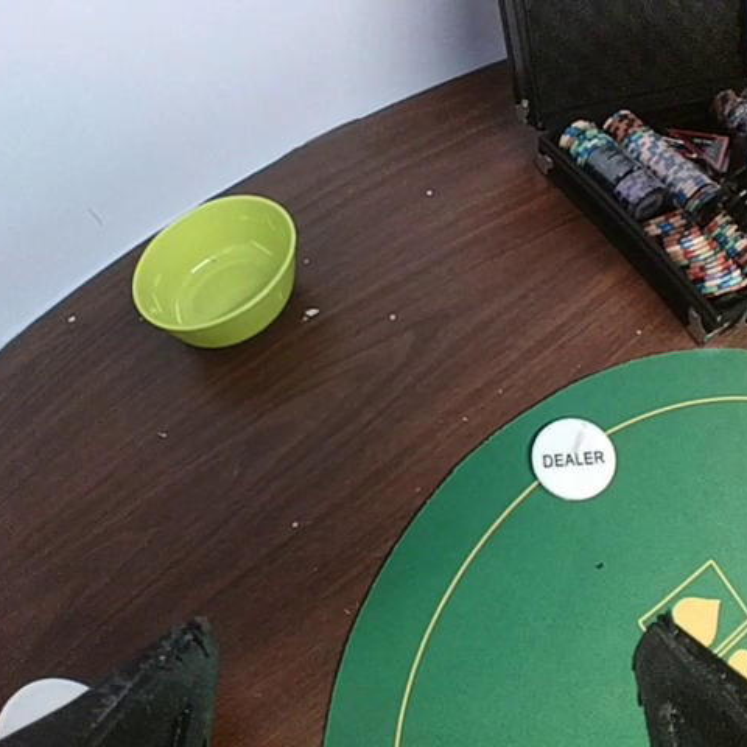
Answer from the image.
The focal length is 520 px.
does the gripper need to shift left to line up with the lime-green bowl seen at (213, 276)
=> yes
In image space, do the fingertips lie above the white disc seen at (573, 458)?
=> no
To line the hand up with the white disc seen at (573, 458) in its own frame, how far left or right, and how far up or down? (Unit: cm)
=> right: 7.9 cm; down: 6.4 cm
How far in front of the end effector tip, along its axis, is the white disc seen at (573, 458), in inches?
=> 6.8 in
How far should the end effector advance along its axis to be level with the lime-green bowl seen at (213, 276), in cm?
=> 28.3 cm
